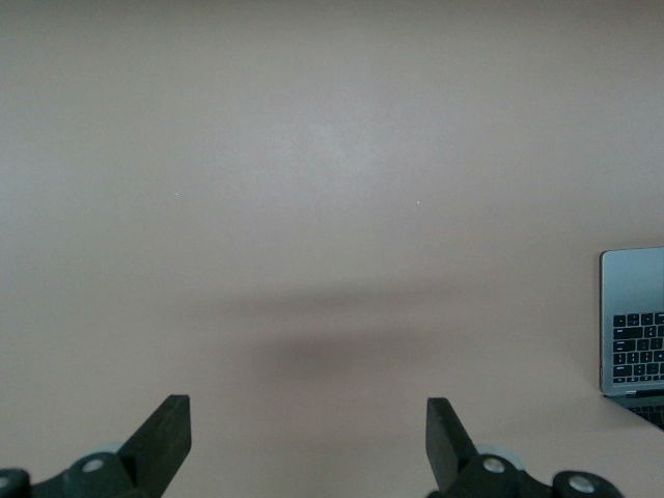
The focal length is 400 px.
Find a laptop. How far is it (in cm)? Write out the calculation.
Location: (633, 272)
Edge pixels: (631, 249), (631, 411)
Apparent span = 411 - 249 = 162 px
Physical span ≈ 23.5 cm
Distance = focal length * physical span / apparent span = 400 * 23.5 / 162 = 58.0 cm
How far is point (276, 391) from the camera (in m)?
0.576
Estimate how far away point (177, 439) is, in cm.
13.9
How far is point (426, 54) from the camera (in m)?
0.527
